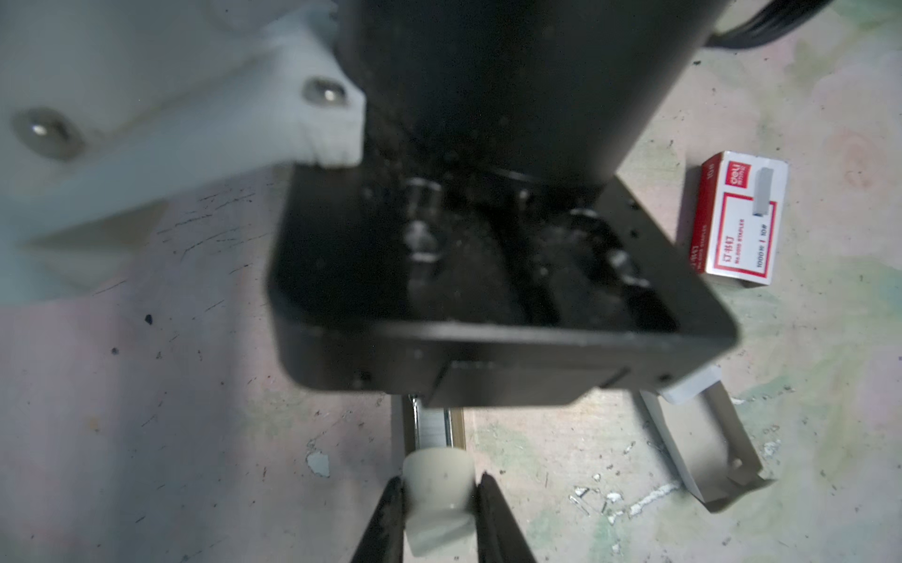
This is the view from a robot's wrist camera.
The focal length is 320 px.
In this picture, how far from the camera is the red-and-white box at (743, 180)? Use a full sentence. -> The distance from the camera to the red-and-white box at (743, 180) comes out to 5.5in.
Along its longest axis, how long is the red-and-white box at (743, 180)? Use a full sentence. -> The overall length of the red-and-white box at (743, 180) works out to 2.0in.
